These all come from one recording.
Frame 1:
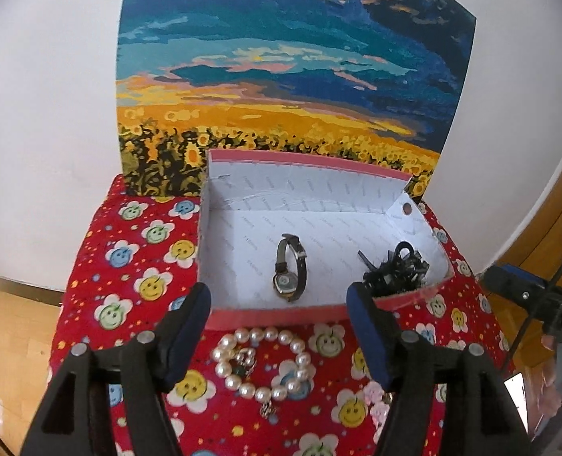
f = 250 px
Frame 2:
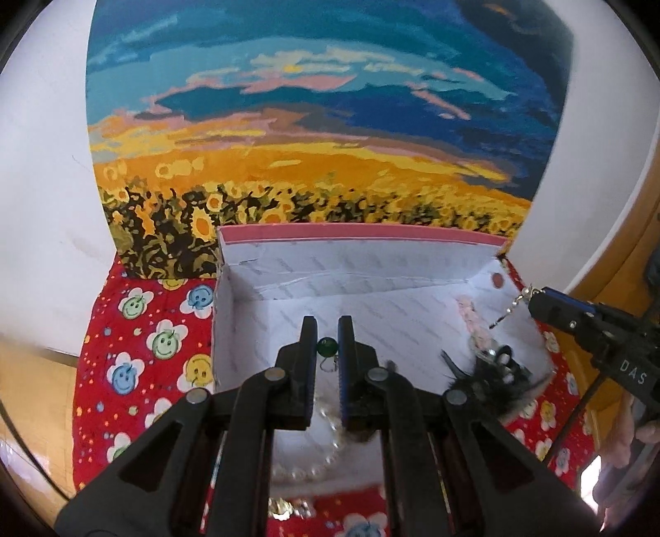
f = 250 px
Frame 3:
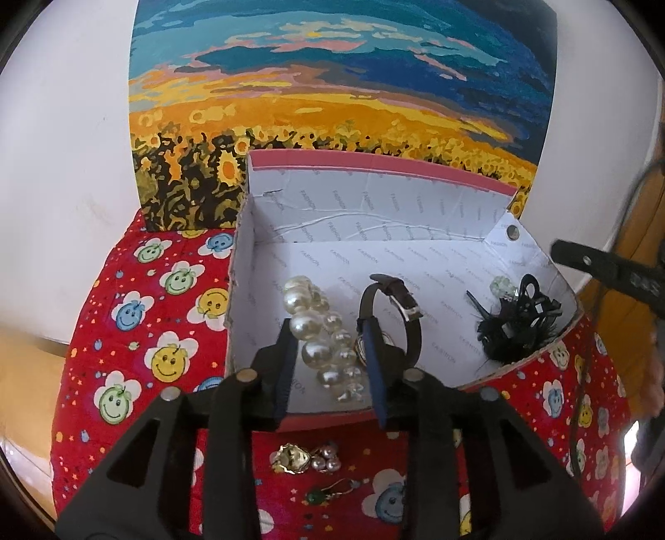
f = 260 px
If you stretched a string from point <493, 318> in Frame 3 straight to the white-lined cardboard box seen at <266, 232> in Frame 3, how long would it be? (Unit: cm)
21.1cm

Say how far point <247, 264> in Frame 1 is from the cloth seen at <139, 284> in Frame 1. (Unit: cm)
11.8cm

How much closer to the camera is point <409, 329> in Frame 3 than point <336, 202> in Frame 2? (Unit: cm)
9.7cm

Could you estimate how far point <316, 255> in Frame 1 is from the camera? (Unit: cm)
28.7cm

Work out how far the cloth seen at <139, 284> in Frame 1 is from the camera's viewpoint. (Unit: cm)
21.4cm

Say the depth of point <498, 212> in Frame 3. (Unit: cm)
24.2cm

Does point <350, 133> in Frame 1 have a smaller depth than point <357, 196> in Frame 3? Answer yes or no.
no

